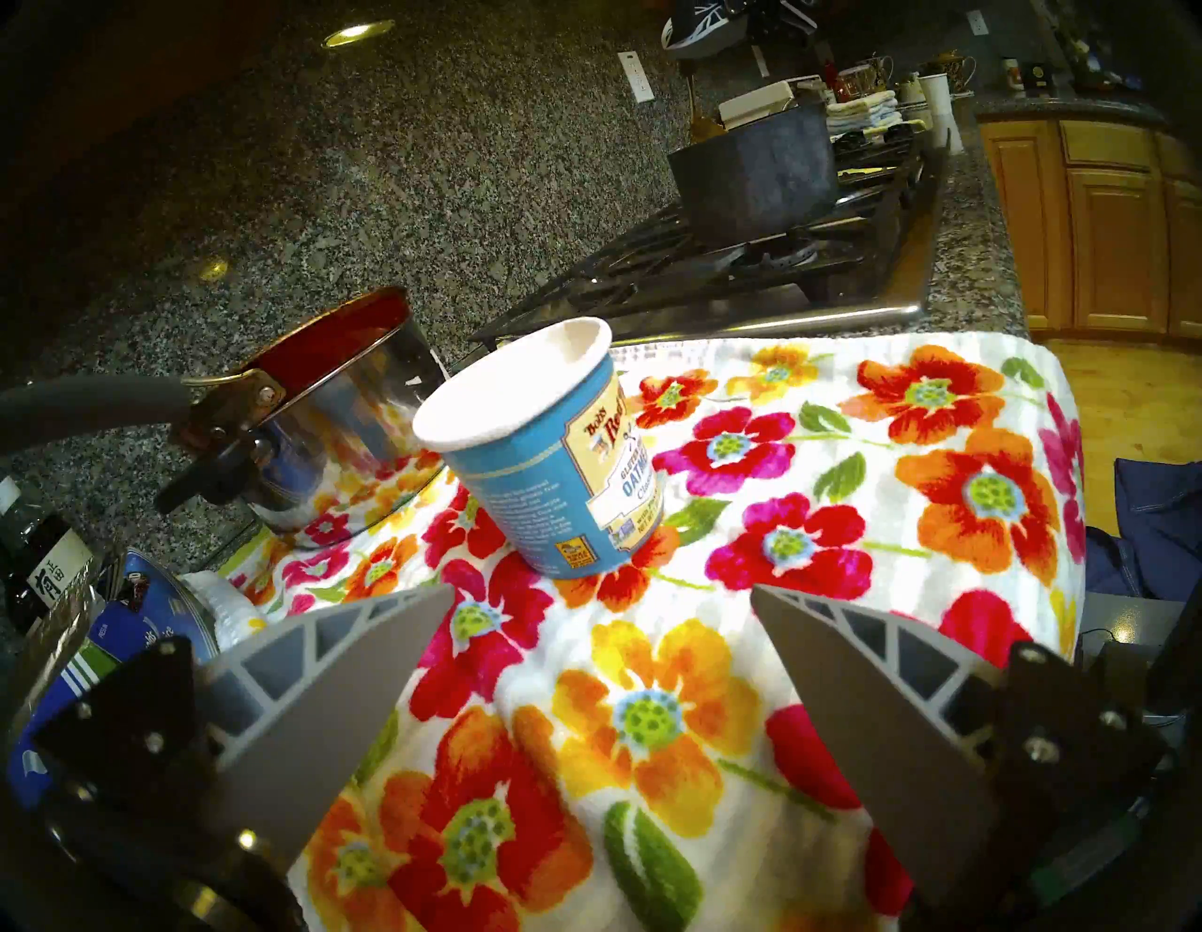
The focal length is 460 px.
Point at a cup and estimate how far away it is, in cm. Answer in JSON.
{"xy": [552, 455], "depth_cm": 15.3}
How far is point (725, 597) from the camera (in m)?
0.15
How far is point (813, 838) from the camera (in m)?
0.09
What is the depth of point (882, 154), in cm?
58.6
